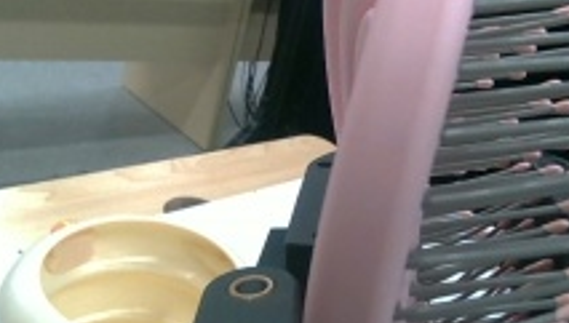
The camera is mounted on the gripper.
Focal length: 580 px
Is pixel (126,238) nearer to the camera than pixel (255,49), or the other way round?
1: pixel (255,49) 2: pixel (126,238)
Answer: 2
Pixel (255,49) is how far from pixel (182,289)?
1: 171.6 centimeters 2: 294.6 centimeters
Answer: 1
Can you see whether pixel (244,310) or pixel (166,273) is farther from the camera?
1: pixel (166,273) 2: pixel (244,310)
Answer: 1
how far away is pixel (244,310) from pixel (236,6)
1: 321.6 centimeters 2: 109.6 centimeters 3: 187.8 centimeters
Answer: 3
Estimate the camera's range to pixel (514,300).
1: 11.5 centimeters 2: 7.4 centimeters
Answer: 2
Can you tell how far pixel (236,6) is from the camera?
1: 1040.8 centimeters 2: 332.3 centimeters 3: 588.1 centimeters 4: 187.8 centimeters
Answer: 4
I'd like the distance from the camera to pixel (182,289).
1: 29.0 centimeters 2: 55.6 centimeters 3: 15.1 centimeters
Answer: 1
How far is pixel (126,238) to pixel (166,273)?
1: 6.1 centimeters 2: 3.9 centimeters 3: 2.5 centimeters 4: 9.4 centimeters
Answer: 3
